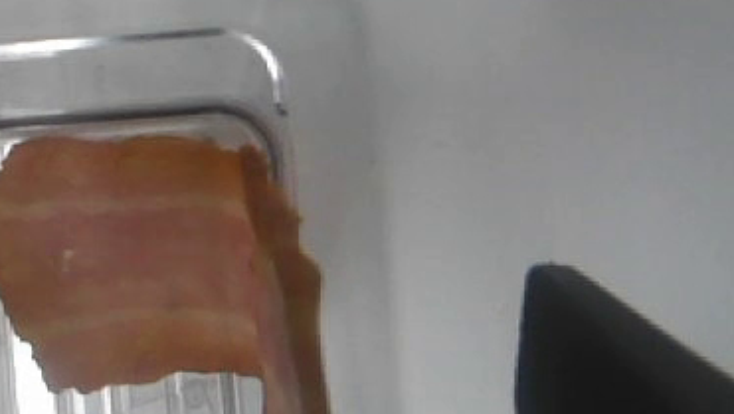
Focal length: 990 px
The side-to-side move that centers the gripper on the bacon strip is 16 millimeters to the left.
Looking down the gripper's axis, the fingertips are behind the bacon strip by 58 millimeters.
